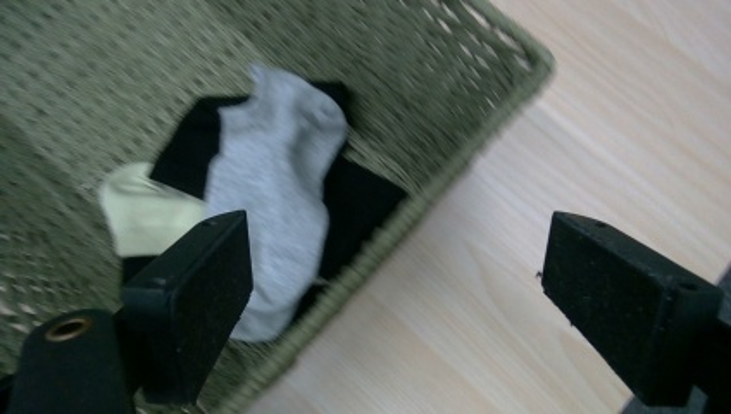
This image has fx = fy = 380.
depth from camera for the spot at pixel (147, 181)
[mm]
252 millimetres
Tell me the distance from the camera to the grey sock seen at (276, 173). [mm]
215 millimetres
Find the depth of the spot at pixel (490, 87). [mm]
190 millimetres
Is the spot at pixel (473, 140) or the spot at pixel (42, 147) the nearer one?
the spot at pixel (473, 140)
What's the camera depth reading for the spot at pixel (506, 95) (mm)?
185 millimetres
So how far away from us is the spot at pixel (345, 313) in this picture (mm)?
255 millimetres
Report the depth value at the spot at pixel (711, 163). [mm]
267 millimetres
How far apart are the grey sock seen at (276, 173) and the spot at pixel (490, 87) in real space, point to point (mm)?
124 millimetres
